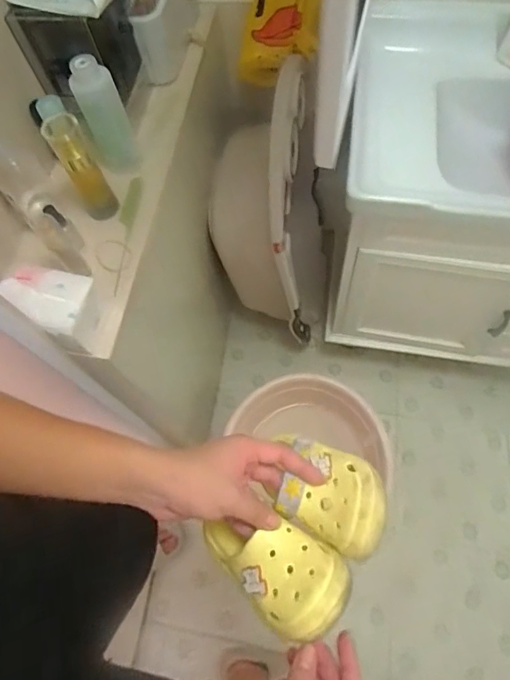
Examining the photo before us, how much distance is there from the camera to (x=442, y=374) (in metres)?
1.488

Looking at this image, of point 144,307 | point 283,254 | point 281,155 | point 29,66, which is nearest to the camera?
point 29,66

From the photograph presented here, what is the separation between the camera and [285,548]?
504 millimetres

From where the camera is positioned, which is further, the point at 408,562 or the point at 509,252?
the point at 408,562

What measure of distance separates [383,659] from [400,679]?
46 millimetres

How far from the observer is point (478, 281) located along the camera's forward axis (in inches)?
39.74

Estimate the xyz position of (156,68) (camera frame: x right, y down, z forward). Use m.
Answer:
(-0.204, -0.562, 0.967)

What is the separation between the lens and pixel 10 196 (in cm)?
71.2

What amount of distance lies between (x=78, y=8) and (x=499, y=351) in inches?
46.27

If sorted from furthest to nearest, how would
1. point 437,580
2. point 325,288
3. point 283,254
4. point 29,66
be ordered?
point 325,288, point 437,580, point 283,254, point 29,66

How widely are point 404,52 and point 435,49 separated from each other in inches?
2.80

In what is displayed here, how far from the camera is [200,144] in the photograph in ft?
3.812

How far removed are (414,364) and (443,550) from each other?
461mm

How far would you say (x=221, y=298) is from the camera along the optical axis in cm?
149.4

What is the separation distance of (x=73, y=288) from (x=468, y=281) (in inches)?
29.49

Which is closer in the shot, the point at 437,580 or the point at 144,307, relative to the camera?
the point at 144,307

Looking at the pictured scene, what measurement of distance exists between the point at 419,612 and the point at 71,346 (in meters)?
1.097

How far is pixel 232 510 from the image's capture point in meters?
0.475

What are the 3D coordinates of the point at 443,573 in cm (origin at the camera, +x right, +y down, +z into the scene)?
(44.7, 53.6, 134.3)

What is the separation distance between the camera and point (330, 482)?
518 mm

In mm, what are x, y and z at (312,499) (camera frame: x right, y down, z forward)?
(54, 144, 518)

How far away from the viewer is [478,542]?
1.332 meters

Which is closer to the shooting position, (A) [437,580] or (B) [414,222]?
(B) [414,222]
